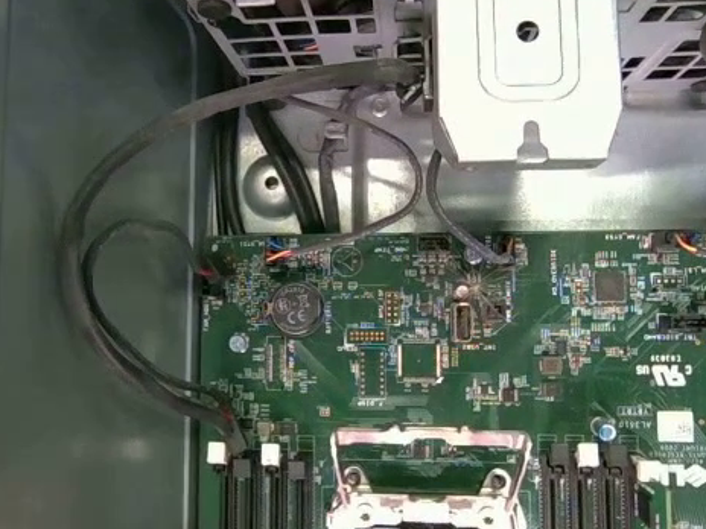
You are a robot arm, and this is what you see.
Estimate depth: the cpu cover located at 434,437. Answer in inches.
9.3 inches.
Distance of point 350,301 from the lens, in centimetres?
24.2 centimetres.
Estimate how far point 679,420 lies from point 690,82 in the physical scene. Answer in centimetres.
13.4 centimetres.
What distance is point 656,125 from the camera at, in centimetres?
25.1 centimetres.
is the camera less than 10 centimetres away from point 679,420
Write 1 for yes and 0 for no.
0
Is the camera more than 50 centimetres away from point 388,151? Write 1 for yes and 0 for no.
0
